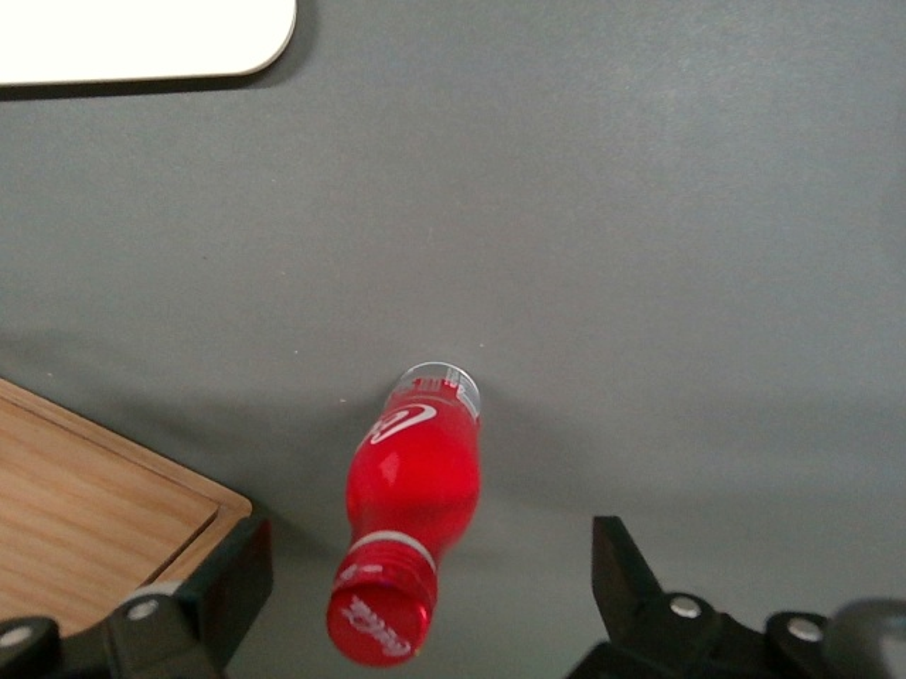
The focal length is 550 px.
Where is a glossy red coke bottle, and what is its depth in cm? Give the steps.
Location: (414, 481)
Endpoints: (346, 504), (468, 524)
Apparent span = sqrt((468 - 346)^2 + (524 - 504)^2) = 124 px
Real span: about 4.5 cm
Distance from the camera = focal length * real span / apparent span = 550 * 4.5 / 124 = 20.0 cm
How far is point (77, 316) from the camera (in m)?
0.312
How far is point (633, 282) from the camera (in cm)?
30.7
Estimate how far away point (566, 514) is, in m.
0.332
